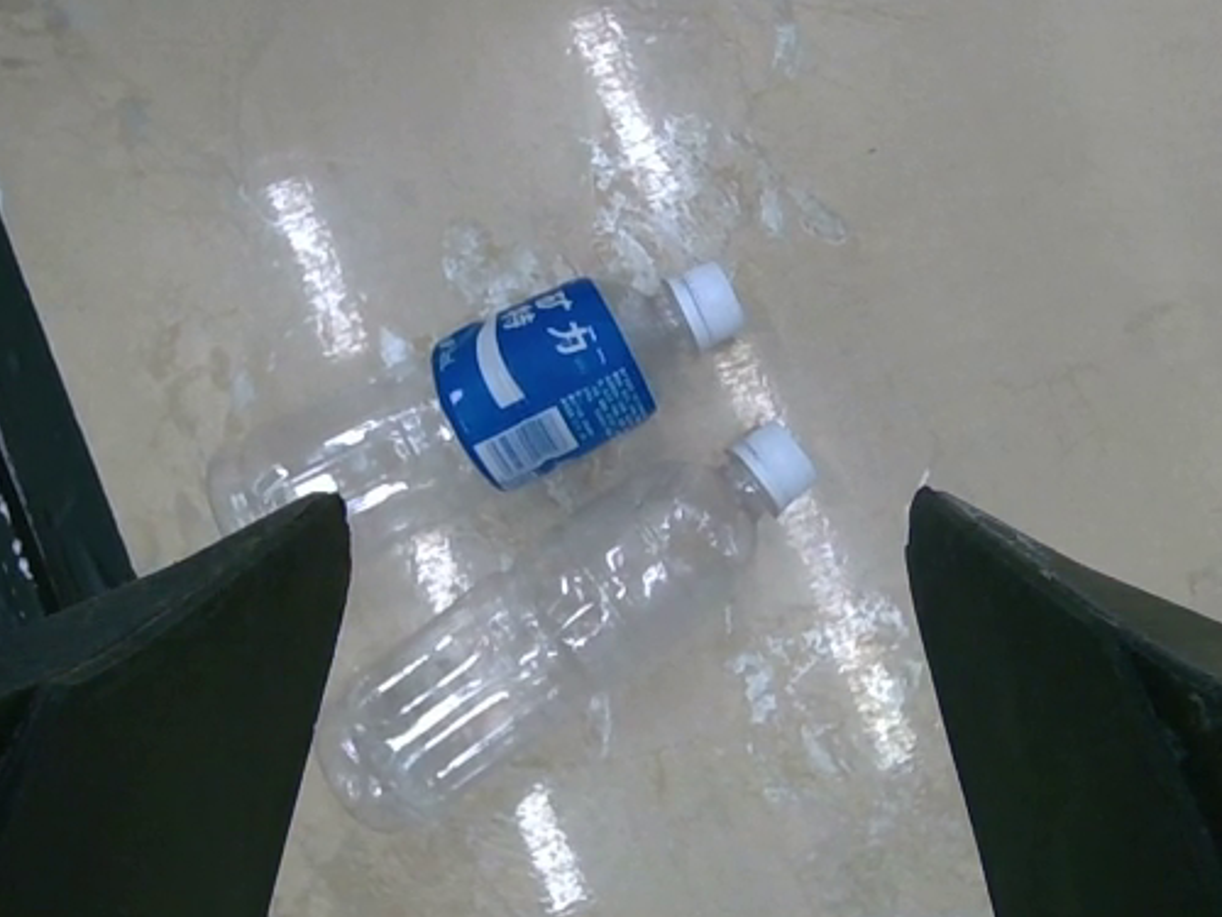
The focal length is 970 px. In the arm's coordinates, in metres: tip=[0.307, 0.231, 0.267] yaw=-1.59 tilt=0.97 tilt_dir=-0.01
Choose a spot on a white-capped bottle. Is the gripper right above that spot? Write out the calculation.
White-capped bottle: at (548, 632)
Spot straight below the gripper: (640, 495)
Gap right in the picture: about -0.034 m
Gap up in the picture: about -0.051 m
Picture right, in the arm's axes = (cos(yaw), sin(yaw)) = (cos(-1.59), sin(-1.59)) = (-0.019, -1.000)
Picture up, in the arm's axes = (-sin(yaw), cos(yaw)) = (1.000, -0.019)
Move = gap right * picture right + gap up * picture up = -0.034 * (-0.019, -1.000) + (-0.051) * (1.000, -0.019) = (-0.050, 0.035) m
Goal = tip + move = (0.307, 0.231) + (-0.050, 0.035) = (0.257, 0.266) m
Distance to move = sqrt((-0.050)^2 + 0.035^2) = 0.061 m
Lined up (within 0.02 m)? 0.061 >= 0.02, so no
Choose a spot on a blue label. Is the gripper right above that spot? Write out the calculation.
Blue label: at (543, 382)
Spot straight below the gripper: (640, 495)
Gap right in the picture: about -0.034 m
Gap up in the picture: about 0.040 m
Picture right, in the arm's axes = (cos(yaw), sin(yaw)) = (cos(-1.59), sin(-1.59)) = (-0.019, -1.000)
Picture up, in the arm's axes = (-sin(yaw), cos(yaw)) = (1.000, -0.019)
Move = gap right * picture right + gap up * picture up = -0.034 * (-0.019, -1.000) + 0.040 * (1.000, -0.019) = (0.041, 0.033) m
Goal = tip + move = (0.307, 0.231) + (0.041, 0.033) = (0.348, 0.264) m
Distance to move = sqrt(0.041^2 + 0.033^2) = 0.053 m
Lined up (within 0.02 m)? 0.053 >= 0.02, so no
